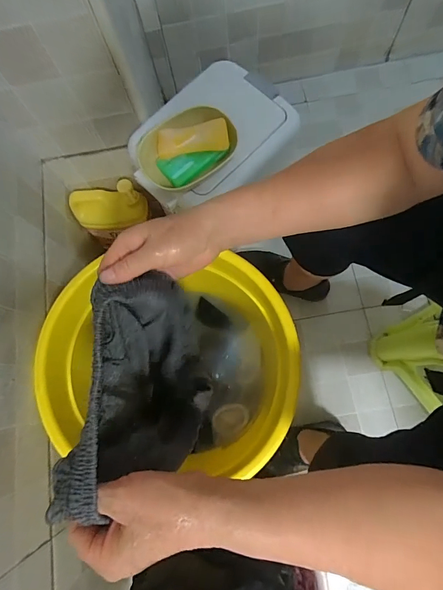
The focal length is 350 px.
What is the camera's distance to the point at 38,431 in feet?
1.572

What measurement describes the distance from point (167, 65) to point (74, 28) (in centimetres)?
57.3

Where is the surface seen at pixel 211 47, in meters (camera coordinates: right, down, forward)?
(-0.027, -0.644, 0.898)

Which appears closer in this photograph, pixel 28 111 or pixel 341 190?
pixel 341 190

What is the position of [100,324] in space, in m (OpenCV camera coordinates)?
(-0.102, 0.025, 0.293)

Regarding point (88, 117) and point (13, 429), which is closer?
point (13, 429)

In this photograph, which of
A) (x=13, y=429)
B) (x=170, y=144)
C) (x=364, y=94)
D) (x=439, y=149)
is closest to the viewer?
(x=439, y=149)

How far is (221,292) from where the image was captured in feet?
2.153

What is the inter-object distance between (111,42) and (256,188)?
12.67 inches

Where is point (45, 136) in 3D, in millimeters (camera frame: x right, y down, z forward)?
(-292, -264, 573)

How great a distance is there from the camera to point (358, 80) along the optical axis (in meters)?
1.006

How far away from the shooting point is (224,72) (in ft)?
1.910

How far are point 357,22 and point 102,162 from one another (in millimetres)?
766

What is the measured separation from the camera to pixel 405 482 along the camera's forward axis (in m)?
0.267

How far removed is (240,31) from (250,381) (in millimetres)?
855

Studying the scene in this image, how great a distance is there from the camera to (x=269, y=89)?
58.8cm

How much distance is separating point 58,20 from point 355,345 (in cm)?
78.0

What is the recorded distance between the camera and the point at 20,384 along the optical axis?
18.34 inches

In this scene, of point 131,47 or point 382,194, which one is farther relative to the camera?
point 131,47

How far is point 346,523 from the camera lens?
0.809 feet

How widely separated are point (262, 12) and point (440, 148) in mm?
782

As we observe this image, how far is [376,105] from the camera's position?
96.6cm

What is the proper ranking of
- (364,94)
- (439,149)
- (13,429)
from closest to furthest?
(439,149) → (13,429) → (364,94)
